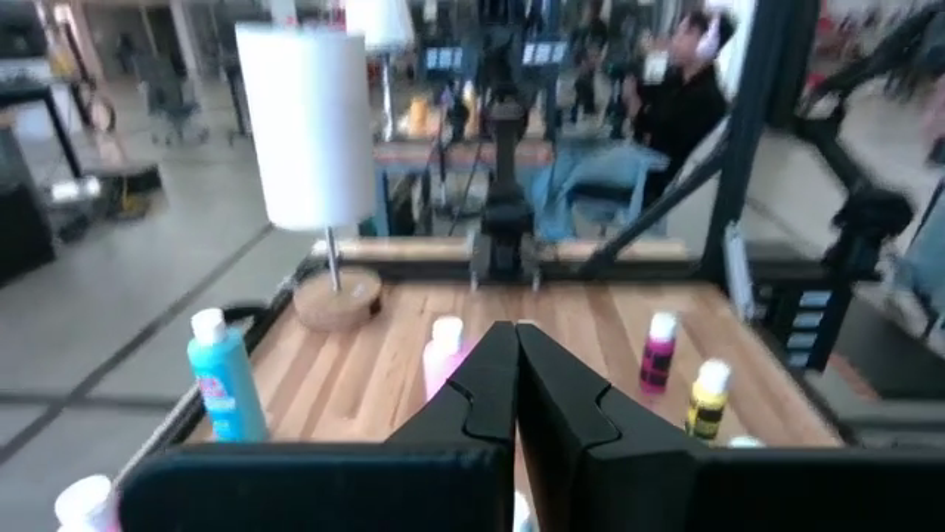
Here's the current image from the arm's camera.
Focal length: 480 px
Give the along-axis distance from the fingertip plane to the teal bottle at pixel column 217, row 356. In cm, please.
30.5
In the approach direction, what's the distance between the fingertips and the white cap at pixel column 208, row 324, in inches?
12.3
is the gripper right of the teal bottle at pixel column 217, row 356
Yes.
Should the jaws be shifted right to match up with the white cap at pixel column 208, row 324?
No.
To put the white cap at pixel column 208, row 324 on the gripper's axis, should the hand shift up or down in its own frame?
down
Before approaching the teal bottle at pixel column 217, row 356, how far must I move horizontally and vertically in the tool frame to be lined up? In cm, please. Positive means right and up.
-26.0, -17.9
